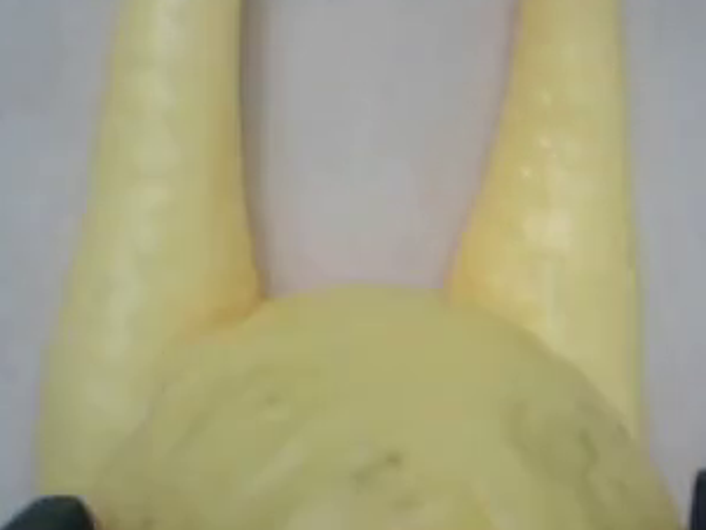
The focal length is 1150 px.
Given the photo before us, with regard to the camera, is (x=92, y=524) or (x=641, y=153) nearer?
(x=92, y=524)

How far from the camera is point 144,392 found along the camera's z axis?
13.8 centimetres

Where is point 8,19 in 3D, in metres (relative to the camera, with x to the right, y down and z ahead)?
(-0.045, -0.032, 0.154)

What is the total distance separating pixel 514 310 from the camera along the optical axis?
0.509 feet

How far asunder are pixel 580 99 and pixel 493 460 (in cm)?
6.6

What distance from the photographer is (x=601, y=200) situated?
0.530 feet

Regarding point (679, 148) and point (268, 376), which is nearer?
point (268, 376)

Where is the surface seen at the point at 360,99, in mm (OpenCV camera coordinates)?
(1, -24, 168)

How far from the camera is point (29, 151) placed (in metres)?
0.16

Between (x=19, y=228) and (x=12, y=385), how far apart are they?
2.3cm

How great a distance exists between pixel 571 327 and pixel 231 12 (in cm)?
6.1

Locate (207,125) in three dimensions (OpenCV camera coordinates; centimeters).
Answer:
(-1.9, -1.8, 14.9)

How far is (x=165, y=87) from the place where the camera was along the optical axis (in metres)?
0.15

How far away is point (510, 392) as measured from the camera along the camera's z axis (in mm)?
126

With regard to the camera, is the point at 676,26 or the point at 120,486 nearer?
the point at 120,486

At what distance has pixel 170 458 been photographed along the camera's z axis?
0.400 ft

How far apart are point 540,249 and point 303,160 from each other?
0.04 metres

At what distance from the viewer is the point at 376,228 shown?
6.83 inches

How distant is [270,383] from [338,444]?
0.01 m

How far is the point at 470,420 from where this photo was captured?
12.1cm
